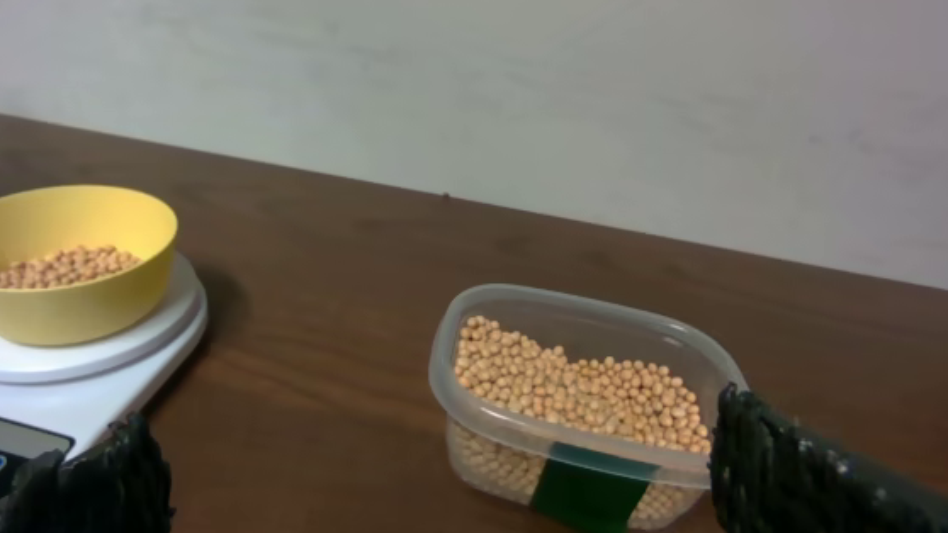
(1) How far are you from the bowl at (38, 223)? Measure from the fingertips. Report lengths in centimeters.
Solution: 34.9 centimeters
